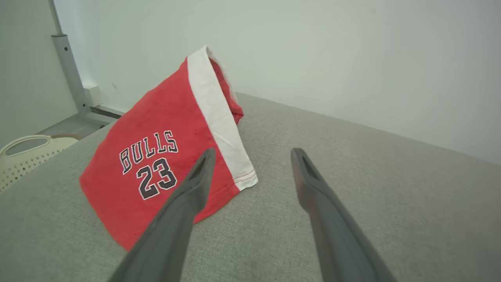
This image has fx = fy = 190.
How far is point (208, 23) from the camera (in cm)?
57.2
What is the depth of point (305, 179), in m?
0.08
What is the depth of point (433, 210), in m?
0.24
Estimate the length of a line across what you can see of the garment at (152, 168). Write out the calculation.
True span ≈ 21.8 cm
Edge pixels: (94, 209), (240, 107)
Span in pixels = sqrt((240 - 94)^2 + (209 - 107)^2) = 178 px
